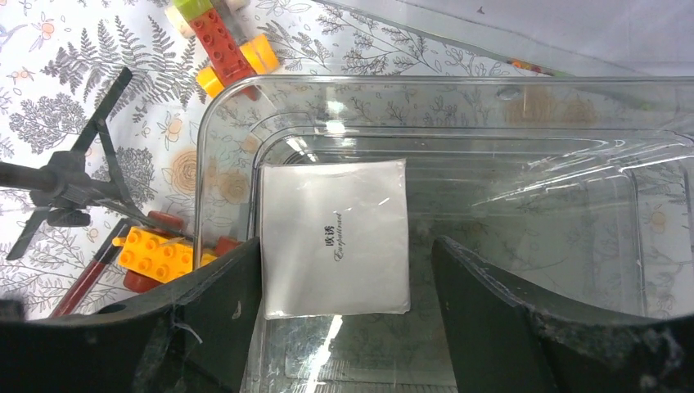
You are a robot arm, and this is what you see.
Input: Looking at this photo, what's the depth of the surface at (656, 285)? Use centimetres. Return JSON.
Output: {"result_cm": 27.7}
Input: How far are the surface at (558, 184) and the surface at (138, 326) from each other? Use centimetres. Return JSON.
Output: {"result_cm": 30.8}
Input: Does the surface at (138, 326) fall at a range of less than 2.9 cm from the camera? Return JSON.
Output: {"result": false}
